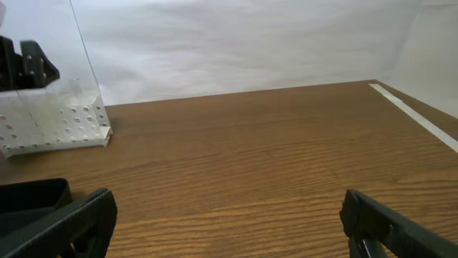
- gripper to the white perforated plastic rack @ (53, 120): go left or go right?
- Left
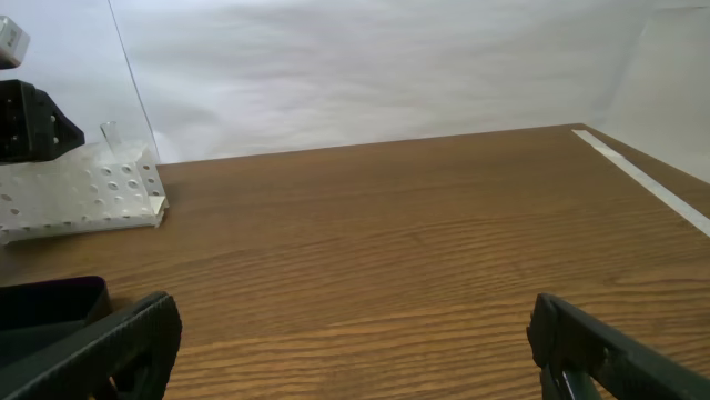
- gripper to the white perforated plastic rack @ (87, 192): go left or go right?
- Left
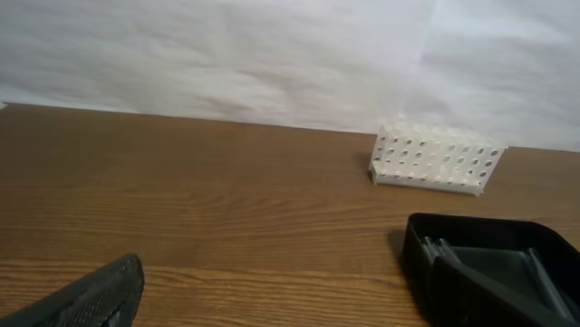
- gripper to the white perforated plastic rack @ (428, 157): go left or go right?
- Right
